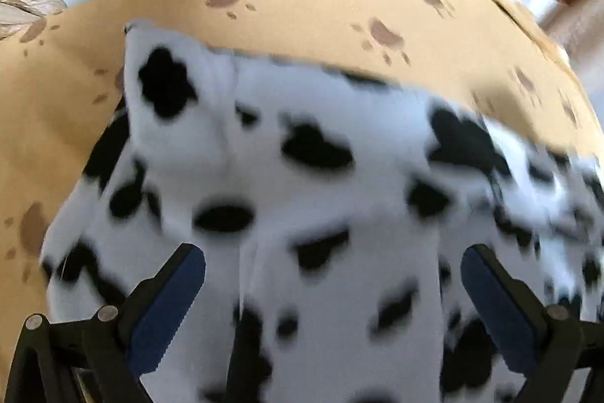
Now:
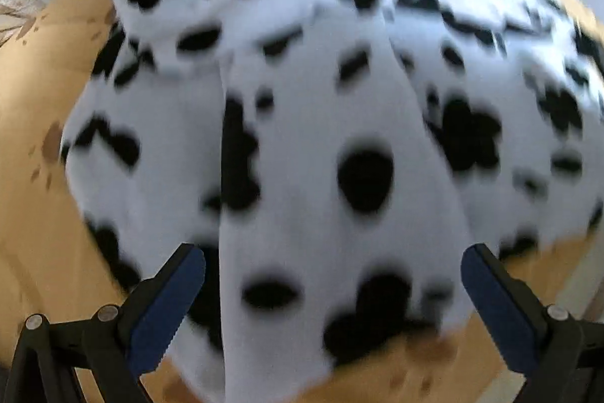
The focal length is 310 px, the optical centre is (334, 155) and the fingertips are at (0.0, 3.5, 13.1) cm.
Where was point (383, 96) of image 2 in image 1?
[412, 349]
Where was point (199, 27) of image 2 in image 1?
[225, 198]
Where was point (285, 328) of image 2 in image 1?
out of view
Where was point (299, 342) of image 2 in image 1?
out of view
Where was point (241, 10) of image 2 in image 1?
[284, 190]
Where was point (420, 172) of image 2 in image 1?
out of view
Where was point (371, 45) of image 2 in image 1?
[419, 282]
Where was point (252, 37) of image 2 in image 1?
[290, 234]
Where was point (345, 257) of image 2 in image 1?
out of view
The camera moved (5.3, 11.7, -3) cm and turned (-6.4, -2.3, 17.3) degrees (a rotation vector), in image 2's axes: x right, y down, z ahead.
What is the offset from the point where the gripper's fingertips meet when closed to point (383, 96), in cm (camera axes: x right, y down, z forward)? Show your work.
In image 1: (412, 349)
Lens distortion: too large to triangulate
Estimated depth: about 19.7 cm
Right of the camera = (x - centre x) * depth / focal length = (383 - 334) * 19.7 / 310 = 3.1 cm
Down from the camera = (y - centre y) * depth / focal length = (96 - 155) * 19.7 / 310 = -3.7 cm
From the fingertips = (right, down, depth) - fingertips = (3.1, -3.7, 19.7) - (0.0, 3.5, 13.1) = (3.1, -7.2, 6.6) cm
Would the fingertips close on that exact spot? no
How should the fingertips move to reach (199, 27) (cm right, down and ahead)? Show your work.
In image 1: (225, 198)
Lens distortion: too large to triangulate
Estimated depth: about 20.8 cm
Right of the camera: about -10.4 cm
Down from the camera: about -9.8 cm
From the fingertips = (right, down, depth) - fingertips = (-10.4, -9.8, 20.8) - (0.0, 3.5, 13.1) = (-10.4, -13.3, 7.7) cm
Would the fingertips close on that exact spot? no
